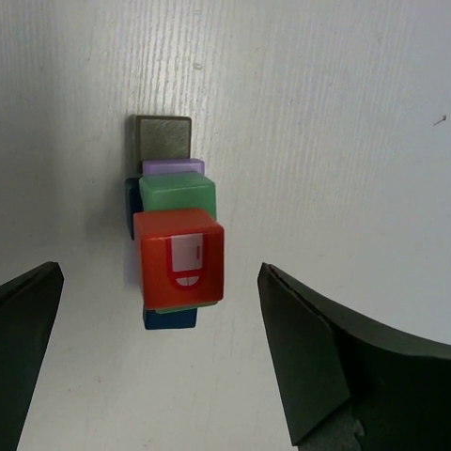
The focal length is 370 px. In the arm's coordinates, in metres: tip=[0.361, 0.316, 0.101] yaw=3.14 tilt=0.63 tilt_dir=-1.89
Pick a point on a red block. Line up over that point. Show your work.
Red block: at (179, 243)
Spot straight below the gripper: (159, 272)
Offset right in the picture: about 0.004 m
Offset up in the picture: about 0.018 m
Picture right, in the arm's axes = (cos(yaw), sin(yaw)) = (cos(3.14), sin(3.14)) = (-1.000, 0.002)
Picture up, in the arm's axes = (-sin(yaw), cos(yaw)) = (-0.002, -1.000)
Move = offset right * picture right + offset up * picture up = 0.004 * (-1.000, 0.002) + 0.018 * (-0.002, -1.000) = (-0.004, -0.018) m
Goal = tip + move = (0.361, 0.316) + (-0.004, -0.018) = (0.357, 0.298) m
Distance to move = sqrt((-0.004)^2 + (-0.018)^2) = 0.018 m
Lined up already (within 0.02 m)? 0.018 < 0.02, so yes
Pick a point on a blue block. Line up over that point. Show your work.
Blue block: at (179, 319)
Spot straight below the gripper: (159, 272)
Offset right in the picture: about 0.020 m
Offset up in the picture: about -0.048 m
Picture right, in the arm's axes = (cos(yaw), sin(yaw)) = (cos(3.14), sin(3.14)) = (-1.000, 0.002)
Picture up, in the arm's axes = (-sin(yaw), cos(yaw)) = (-0.002, -1.000)
Move = offset right * picture right + offset up * picture up = 0.020 * (-1.000, 0.002) + (-0.048) * (-0.002, -1.000) = (-0.020, 0.048) m
Goal = tip + move = (0.361, 0.316) + (-0.020, 0.048) = (0.341, 0.364) m
Distance to move = sqrt((-0.020)^2 + 0.048^2) = 0.052 m
Lined up already (within 0.02 m)? 0.052 >= 0.02, so no
